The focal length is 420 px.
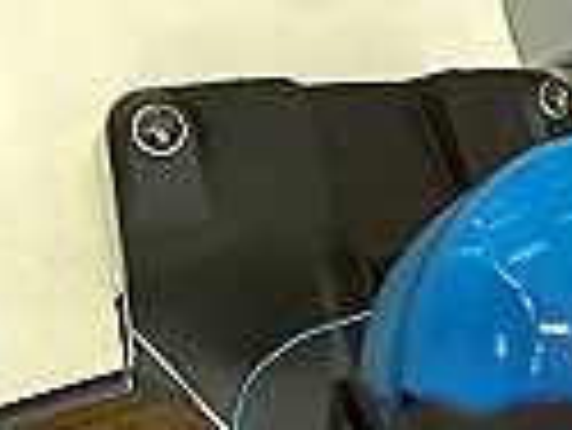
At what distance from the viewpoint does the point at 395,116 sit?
0.57m

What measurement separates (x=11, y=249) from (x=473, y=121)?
70.9cm

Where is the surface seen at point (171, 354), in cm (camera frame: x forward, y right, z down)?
(38.6, -10.5, 12.9)

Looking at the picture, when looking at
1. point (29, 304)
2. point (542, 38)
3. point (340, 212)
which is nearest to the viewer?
point (340, 212)

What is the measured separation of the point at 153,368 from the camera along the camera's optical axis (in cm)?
38.4

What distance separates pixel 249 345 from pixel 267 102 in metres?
0.26

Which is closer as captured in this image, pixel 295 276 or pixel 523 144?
pixel 295 276

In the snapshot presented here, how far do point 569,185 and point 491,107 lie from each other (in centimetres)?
46.3

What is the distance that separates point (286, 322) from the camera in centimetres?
41.2

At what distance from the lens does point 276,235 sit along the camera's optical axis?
435 millimetres

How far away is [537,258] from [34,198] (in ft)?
2.29

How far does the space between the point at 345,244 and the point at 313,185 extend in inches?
2.97

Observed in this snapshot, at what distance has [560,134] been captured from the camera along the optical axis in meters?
0.57

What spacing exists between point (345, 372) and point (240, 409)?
0.344 ft

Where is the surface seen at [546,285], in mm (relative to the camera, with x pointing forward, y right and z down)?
(185, 117, 32)

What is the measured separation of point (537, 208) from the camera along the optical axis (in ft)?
0.54

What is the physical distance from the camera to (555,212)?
0.541ft

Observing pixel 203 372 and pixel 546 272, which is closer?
pixel 546 272

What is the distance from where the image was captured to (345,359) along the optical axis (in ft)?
1.34

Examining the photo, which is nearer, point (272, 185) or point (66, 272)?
point (272, 185)

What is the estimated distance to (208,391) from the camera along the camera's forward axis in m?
0.38

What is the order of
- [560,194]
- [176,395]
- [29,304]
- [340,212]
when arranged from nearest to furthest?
[560,194], [176,395], [340,212], [29,304]

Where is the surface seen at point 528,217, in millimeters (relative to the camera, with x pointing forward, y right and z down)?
(166, 98, 1)
